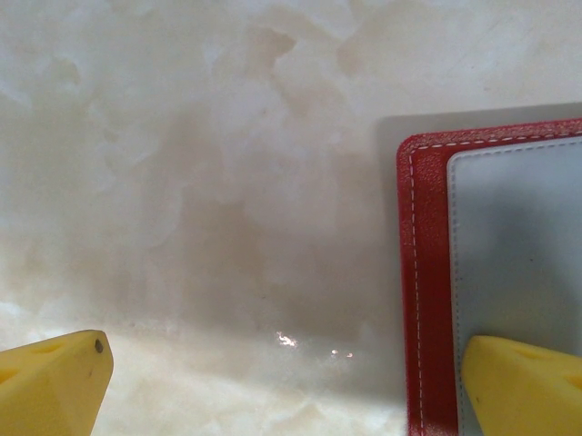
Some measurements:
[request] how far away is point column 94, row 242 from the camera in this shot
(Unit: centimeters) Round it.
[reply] Estimated at 12 cm.
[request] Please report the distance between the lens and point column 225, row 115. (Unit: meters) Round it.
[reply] It's roughly 0.10 m from the lens.
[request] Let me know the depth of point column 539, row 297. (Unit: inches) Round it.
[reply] It's 4 in away.
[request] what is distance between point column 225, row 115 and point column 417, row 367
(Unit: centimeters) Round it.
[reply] Estimated: 9 cm.
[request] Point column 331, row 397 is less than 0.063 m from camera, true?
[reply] no
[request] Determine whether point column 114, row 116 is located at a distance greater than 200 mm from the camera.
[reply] no
